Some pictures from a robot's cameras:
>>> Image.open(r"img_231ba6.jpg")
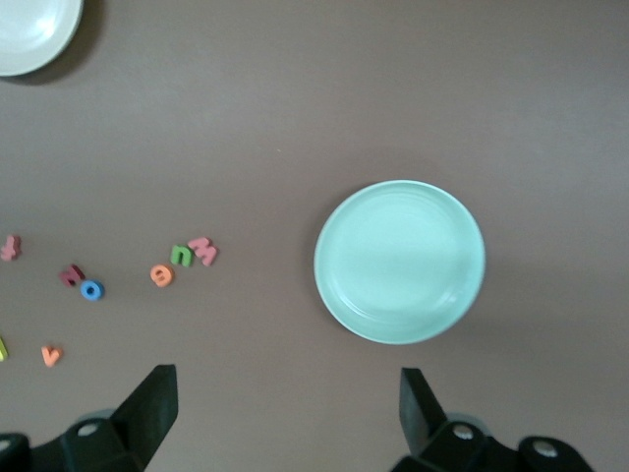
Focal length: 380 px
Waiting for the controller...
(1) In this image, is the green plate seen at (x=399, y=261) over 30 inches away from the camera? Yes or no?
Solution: No.
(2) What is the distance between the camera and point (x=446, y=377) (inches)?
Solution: 19.6 inches.
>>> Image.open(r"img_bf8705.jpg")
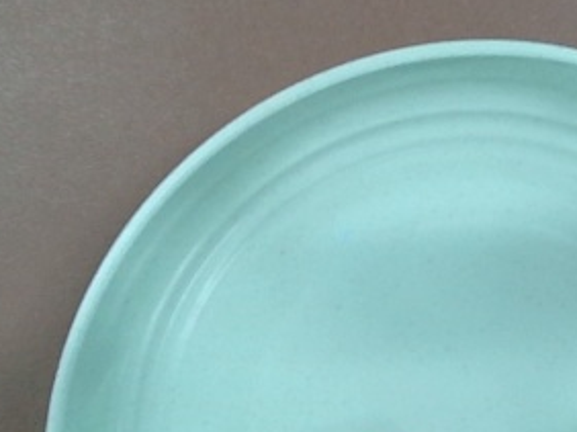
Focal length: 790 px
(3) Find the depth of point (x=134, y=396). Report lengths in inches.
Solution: 7.5 inches.
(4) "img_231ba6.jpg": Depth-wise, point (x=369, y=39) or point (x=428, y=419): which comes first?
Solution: Point (x=428, y=419).
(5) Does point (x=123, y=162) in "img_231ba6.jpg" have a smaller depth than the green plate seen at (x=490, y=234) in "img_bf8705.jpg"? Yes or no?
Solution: No.
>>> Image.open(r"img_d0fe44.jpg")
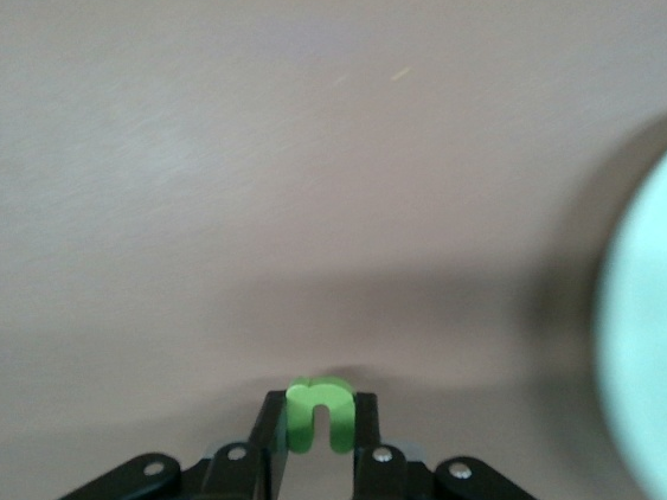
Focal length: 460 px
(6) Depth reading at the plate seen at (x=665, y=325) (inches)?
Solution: 7.2 inches.
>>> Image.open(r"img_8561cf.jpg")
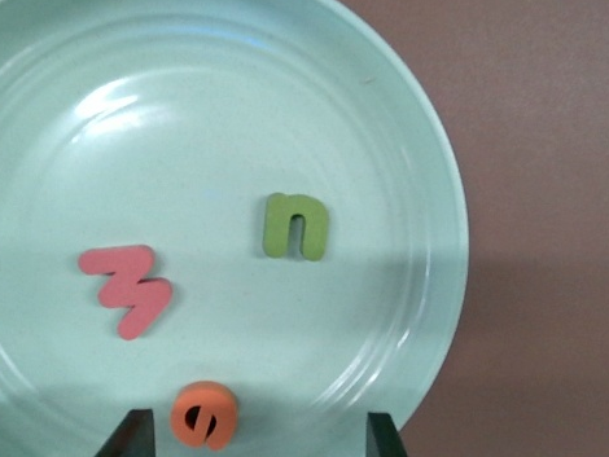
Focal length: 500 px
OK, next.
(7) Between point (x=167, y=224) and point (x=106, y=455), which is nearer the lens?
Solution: Point (x=106, y=455).
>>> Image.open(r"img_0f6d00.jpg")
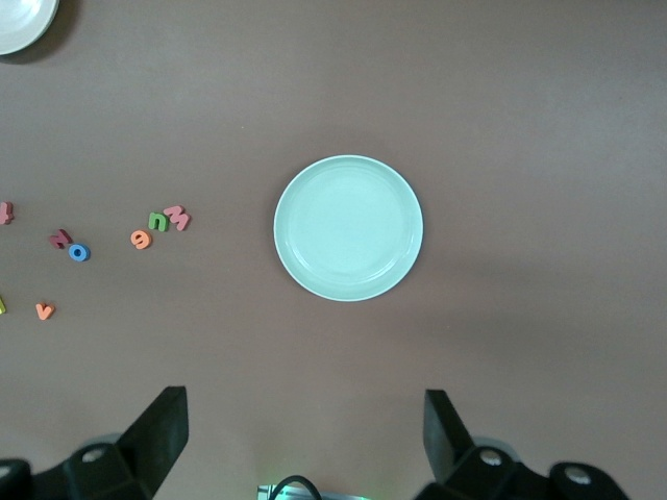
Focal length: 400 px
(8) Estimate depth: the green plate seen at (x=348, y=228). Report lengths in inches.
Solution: 21.9 inches.
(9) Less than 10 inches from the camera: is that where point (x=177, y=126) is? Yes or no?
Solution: No.
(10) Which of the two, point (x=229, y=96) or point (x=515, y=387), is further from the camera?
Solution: Point (x=515, y=387).
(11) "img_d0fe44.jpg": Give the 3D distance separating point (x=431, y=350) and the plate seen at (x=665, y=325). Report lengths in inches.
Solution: 3.9 inches.
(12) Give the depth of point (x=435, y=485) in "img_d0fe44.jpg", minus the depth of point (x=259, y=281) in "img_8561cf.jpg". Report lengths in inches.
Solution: -3.3 inches.
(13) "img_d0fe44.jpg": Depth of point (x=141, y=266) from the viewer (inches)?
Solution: 7.2 inches.
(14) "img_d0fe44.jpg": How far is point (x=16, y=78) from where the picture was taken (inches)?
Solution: 7.0 inches.
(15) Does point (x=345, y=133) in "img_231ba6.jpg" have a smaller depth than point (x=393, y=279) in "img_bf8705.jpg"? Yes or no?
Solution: No.
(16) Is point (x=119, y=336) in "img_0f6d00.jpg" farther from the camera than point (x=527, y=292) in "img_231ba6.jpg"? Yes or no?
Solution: Yes.
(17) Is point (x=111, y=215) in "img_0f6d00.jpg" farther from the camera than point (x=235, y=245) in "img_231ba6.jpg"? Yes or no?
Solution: Yes.
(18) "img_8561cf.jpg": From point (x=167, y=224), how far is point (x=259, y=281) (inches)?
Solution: 1.6 inches.
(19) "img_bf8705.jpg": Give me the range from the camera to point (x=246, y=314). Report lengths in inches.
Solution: 7.7 inches.
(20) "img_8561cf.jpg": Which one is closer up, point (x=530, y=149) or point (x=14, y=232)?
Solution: Point (x=14, y=232).
